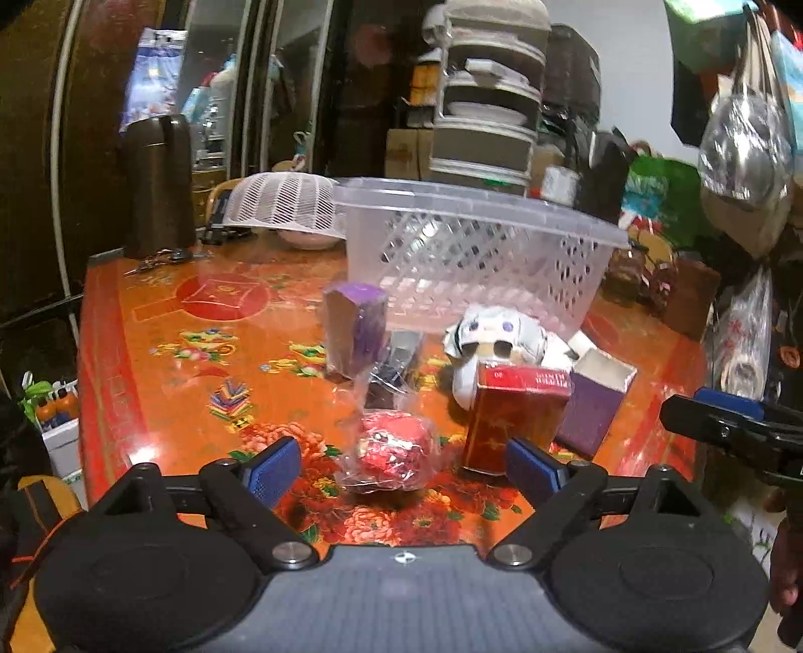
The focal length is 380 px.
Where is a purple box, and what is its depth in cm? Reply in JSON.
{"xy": [355, 309], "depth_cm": 24.3}
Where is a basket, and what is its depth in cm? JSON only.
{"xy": [444, 248], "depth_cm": 30.0}
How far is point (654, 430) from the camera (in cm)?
25.3
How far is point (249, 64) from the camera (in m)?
0.870
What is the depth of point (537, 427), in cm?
18.0
